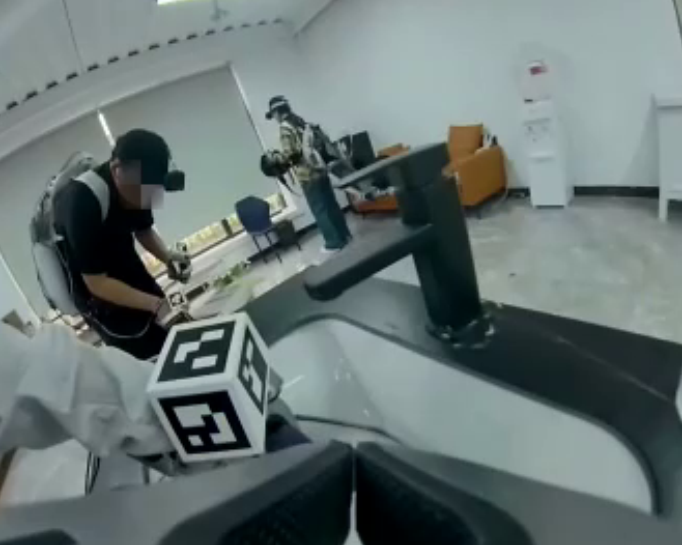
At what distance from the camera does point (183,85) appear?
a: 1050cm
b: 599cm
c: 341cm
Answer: c
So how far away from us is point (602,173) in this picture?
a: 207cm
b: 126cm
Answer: a
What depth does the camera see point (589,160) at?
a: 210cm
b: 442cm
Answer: a
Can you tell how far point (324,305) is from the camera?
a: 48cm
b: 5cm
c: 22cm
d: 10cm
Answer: a
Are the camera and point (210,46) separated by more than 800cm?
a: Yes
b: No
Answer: b
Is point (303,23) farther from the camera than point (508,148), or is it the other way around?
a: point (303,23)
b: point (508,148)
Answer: a
